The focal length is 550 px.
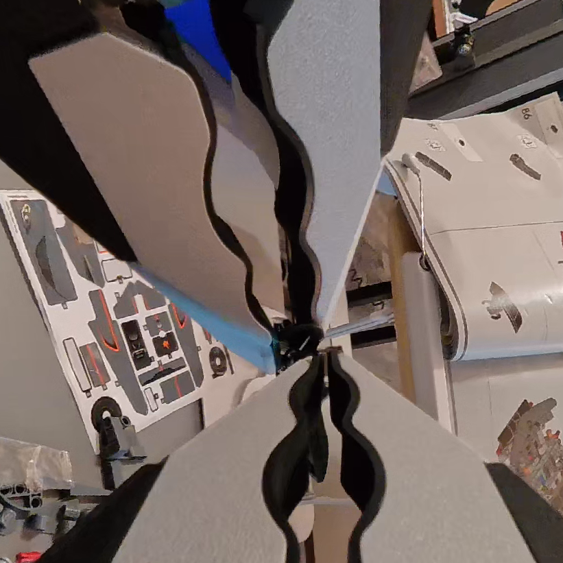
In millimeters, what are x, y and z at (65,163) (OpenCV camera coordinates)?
(-39, -19, 113)

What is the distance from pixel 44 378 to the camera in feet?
1.013

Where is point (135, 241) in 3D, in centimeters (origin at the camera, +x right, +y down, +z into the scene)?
(-3.0, -0.6, 12.5)

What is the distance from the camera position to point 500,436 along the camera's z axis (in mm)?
372

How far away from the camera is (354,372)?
11.9 cm

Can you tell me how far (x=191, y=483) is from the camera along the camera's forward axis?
0.282ft

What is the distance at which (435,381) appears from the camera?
1.180 ft

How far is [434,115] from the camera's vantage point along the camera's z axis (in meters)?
0.835

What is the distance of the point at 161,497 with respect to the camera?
8.3 cm

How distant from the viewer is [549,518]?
75 millimetres

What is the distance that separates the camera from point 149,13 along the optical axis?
0.131m
